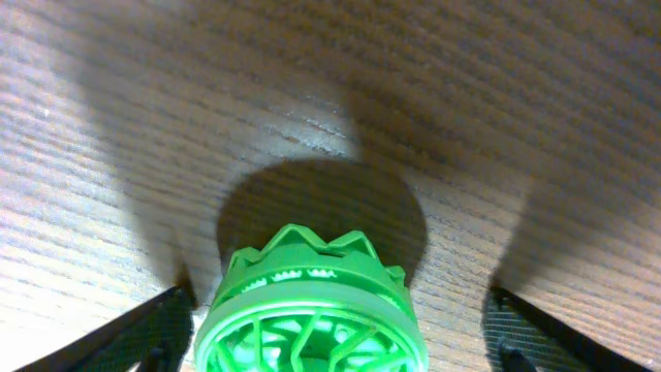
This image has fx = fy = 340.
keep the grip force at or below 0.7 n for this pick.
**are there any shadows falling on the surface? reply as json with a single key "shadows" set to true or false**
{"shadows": true}

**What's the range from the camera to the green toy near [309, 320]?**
6.4cm

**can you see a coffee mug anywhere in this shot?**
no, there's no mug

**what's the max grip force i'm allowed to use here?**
the grip force limit is 0.7 n.

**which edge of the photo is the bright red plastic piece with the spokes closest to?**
the plastic piece with the spokes is actually green, not red, and it's at the bottom edge.

